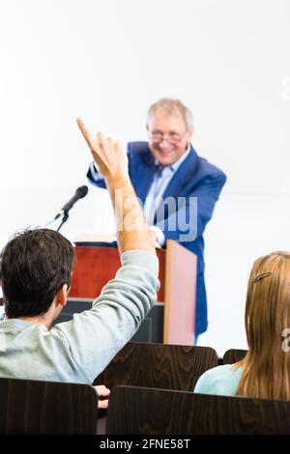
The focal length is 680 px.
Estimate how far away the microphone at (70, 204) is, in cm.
365.6
